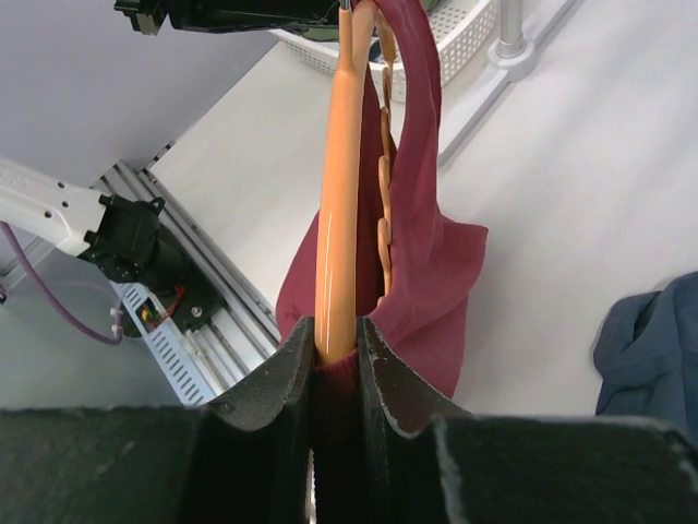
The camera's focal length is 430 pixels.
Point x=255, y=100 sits 707 mm from the camera.
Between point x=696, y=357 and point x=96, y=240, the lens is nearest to point x=696, y=357.
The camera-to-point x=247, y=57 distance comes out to 768 mm.
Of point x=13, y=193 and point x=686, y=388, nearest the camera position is point x=686, y=388.
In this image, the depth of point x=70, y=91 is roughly 657 mm.
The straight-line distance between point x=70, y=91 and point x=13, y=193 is 341 mm.
